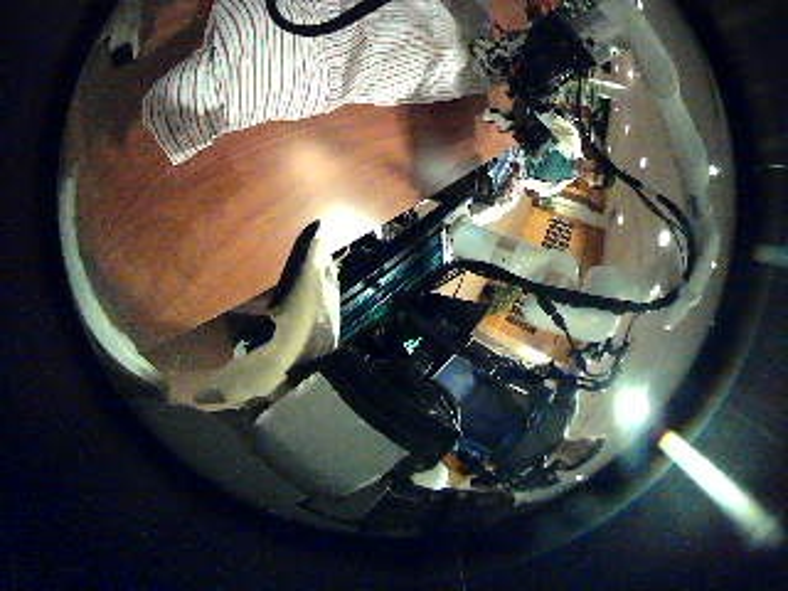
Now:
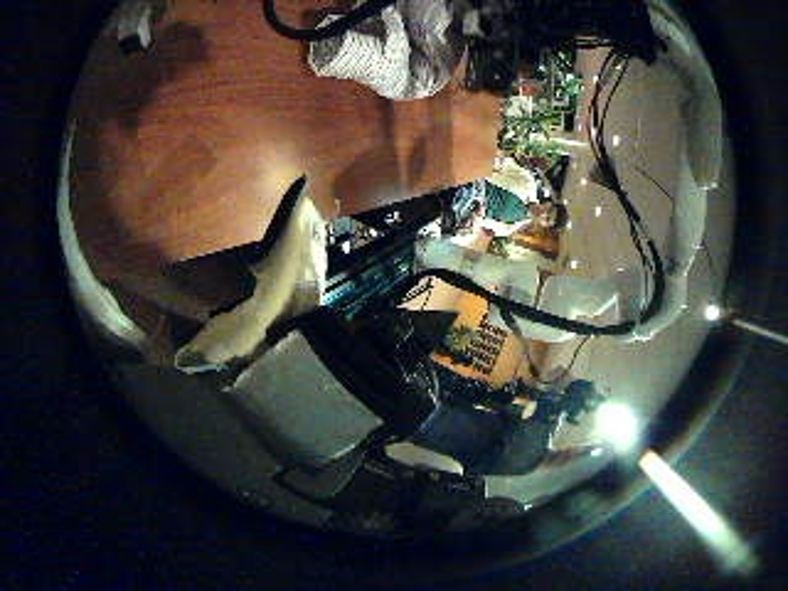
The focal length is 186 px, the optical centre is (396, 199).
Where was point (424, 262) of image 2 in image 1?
[453, 251]
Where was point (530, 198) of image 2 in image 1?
[575, 154]
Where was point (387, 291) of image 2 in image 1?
[413, 286]
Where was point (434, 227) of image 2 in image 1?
[464, 210]
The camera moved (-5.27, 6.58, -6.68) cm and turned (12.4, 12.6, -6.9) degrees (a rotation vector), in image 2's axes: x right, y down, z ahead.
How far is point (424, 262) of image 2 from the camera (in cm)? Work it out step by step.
In image 1: (453, 251)
Lens distortion: small
Without the rotation = (453, 251) rotated by (-12.4, -12.6, 6.9) degrees = (404, 299)
Parallax in y = 299 − 262 = 37 px
Pixels from centre = 299 − 199 = 100 px
Depth = (focal length × move down − pixels from centre × move ahead) / parallax = (186 × 6.58 − 100 × (-6.68)) / 37 = (1223.88 − (-668)) / 37 = 1891.88 / 37 = 51.1 cm
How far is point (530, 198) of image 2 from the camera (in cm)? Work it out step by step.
In image 1: (575, 154)
Lens distortion: too large to triangulate
Estimated depth ≈ 114.8 cm
